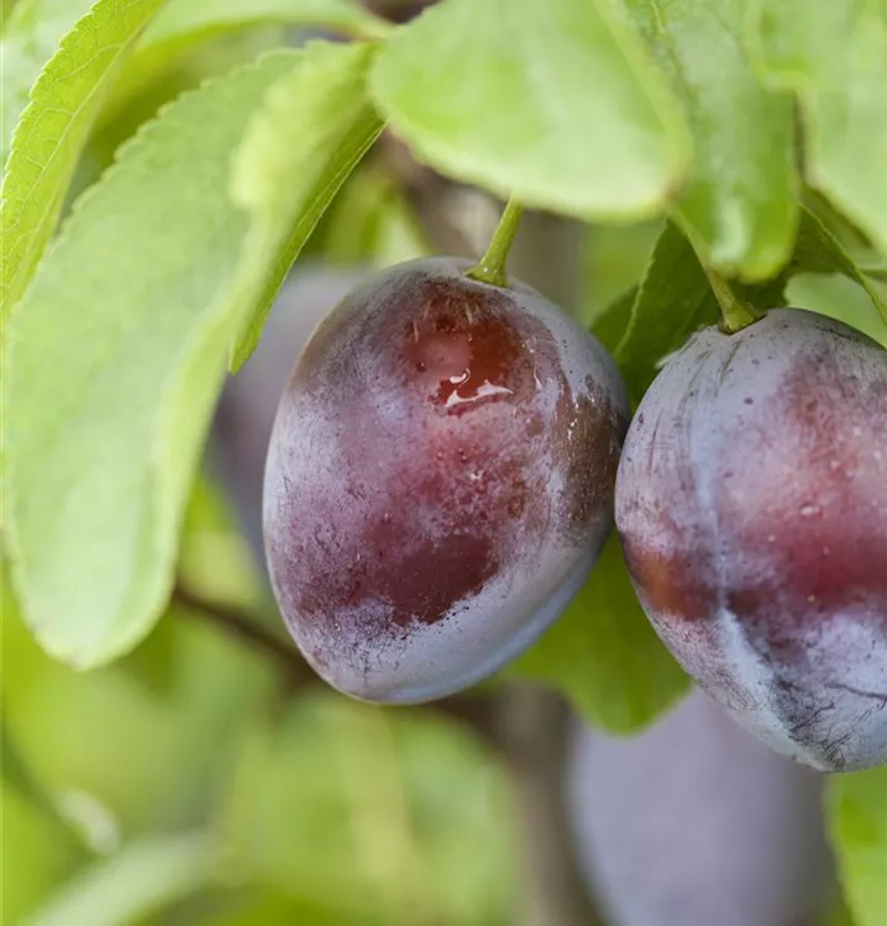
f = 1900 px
Input: Width of the plum near 437,480 please. [cm]
Output: 4.1 centimeters
